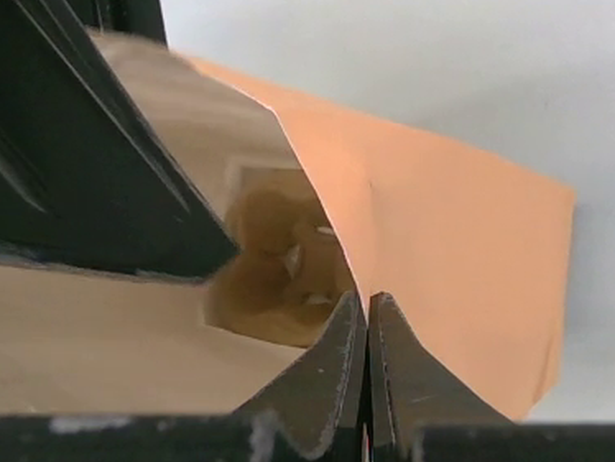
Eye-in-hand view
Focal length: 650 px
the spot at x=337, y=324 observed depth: 11.9cm
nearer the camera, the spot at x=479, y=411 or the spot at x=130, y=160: the spot at x=479, y=411
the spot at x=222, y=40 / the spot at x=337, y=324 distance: 41.2cm
